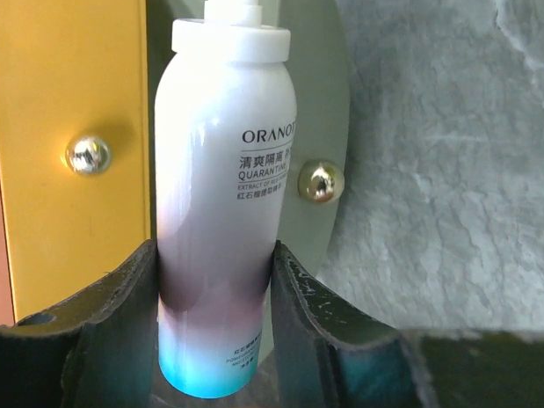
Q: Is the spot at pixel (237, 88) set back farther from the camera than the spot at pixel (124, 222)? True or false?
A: false
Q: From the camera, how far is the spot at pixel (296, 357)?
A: Roughly 0.092 m from the viewpoint.
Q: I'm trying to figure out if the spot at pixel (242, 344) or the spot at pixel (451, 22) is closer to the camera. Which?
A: The nearer one is the spot at pixel (242, 344).
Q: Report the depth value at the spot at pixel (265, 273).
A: It's 0.138 m away.
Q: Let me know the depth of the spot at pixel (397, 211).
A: The depth is 0.231 m.
